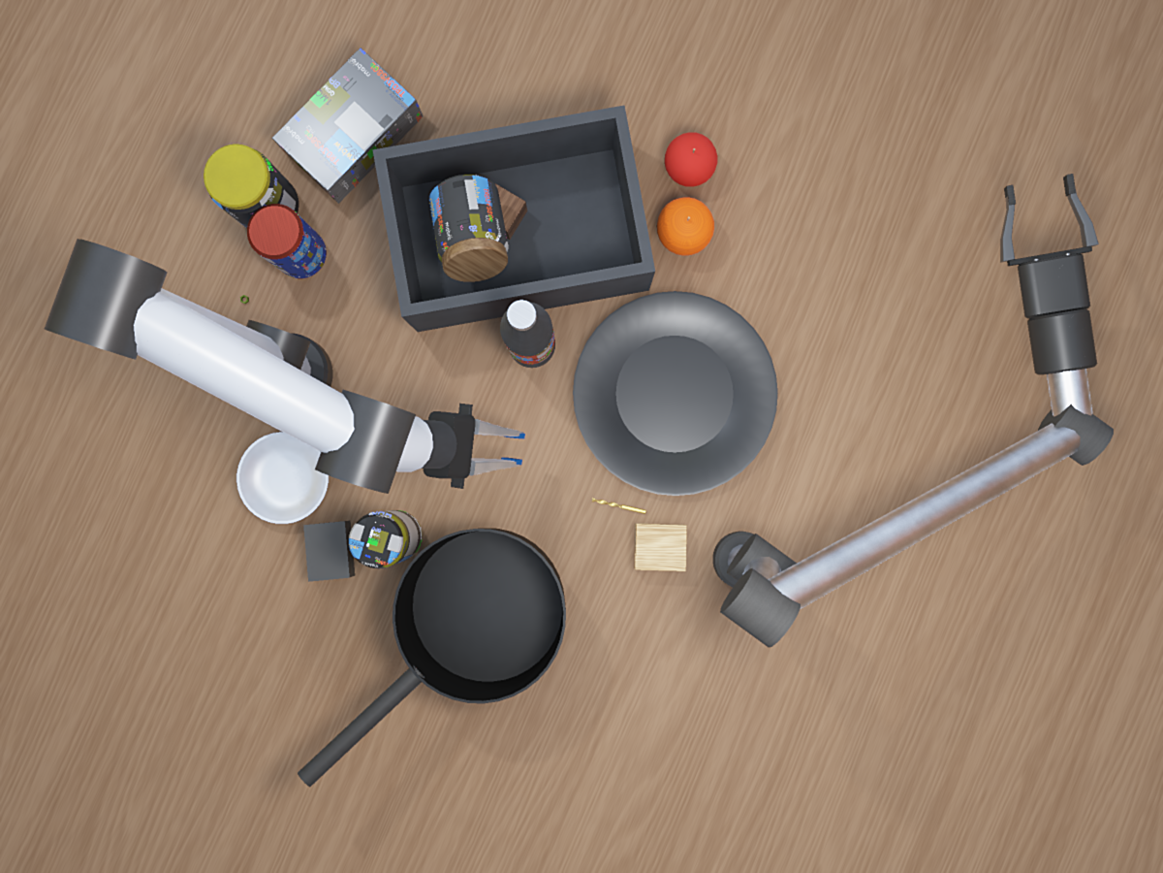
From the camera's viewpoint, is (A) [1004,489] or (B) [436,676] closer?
(A) [1004,489]

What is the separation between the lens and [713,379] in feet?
4.48

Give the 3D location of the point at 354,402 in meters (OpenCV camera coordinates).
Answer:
(-0.211, -0.032, 1.000)

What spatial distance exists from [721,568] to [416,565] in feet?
1.21

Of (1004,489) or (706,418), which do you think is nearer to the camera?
(1004,489)

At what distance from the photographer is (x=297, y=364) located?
1242 mm

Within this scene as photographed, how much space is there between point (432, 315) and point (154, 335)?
1.376 feet

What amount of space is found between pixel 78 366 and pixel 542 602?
2.173 feet

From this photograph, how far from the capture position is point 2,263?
1378 mm

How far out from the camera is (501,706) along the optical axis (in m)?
1.35

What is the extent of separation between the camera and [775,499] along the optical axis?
4.463ft

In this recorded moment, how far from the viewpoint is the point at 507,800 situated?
52.80 inches

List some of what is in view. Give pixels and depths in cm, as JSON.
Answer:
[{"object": "pot", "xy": [466, 628], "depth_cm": 134.9}, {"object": "block", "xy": [329, 551], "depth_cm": 132.5}]

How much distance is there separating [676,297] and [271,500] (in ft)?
1.87

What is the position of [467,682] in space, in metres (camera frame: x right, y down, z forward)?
(-0.140, 0.302, 1.325)

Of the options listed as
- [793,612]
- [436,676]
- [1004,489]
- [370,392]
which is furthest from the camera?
[370,392]

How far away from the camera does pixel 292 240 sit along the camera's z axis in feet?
4.12

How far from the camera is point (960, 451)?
1.36 meters
